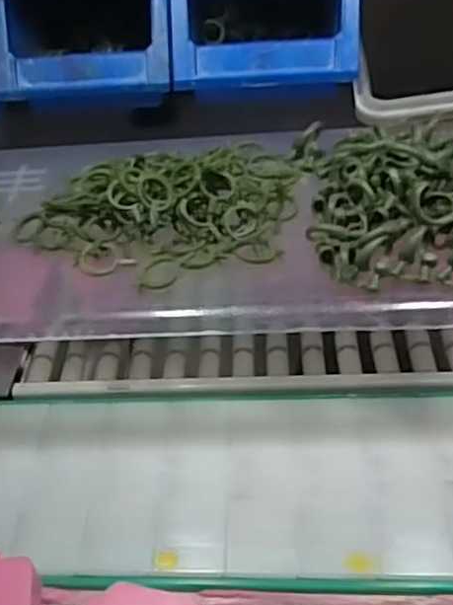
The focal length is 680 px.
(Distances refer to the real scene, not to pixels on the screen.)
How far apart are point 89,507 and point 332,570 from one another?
5.35 inches

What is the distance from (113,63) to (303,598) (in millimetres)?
353

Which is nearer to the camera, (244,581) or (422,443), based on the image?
(244,581)

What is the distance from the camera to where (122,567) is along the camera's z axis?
346 mm

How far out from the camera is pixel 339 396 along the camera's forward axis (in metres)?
0.42

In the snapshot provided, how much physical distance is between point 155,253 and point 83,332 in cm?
6.0

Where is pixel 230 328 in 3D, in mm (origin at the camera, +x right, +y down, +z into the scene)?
(2, 13, 348)

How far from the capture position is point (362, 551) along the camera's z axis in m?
0.34

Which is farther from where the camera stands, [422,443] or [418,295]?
[422,443]

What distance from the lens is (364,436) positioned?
38.9 cm

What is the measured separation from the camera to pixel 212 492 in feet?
1.22

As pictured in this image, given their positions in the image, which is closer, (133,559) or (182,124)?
(133,559)

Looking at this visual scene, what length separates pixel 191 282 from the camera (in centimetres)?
36.4

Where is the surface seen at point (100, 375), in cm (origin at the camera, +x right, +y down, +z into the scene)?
(-8.6, 5.0, 45.6)

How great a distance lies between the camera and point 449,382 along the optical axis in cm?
42.4

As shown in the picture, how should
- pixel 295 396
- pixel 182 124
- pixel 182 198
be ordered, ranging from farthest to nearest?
pixel 182 124 → pixel 295 396 → pixel 182 198

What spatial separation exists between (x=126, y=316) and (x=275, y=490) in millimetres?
125

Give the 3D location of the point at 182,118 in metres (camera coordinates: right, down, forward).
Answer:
(-0.047, -0.191, 0.714)

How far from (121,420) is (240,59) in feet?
0.82

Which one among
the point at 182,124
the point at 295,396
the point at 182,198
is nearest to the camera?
the point at 182,198

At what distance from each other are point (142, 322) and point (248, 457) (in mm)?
102

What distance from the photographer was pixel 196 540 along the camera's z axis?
353mm

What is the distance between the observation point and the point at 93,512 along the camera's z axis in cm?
37.1
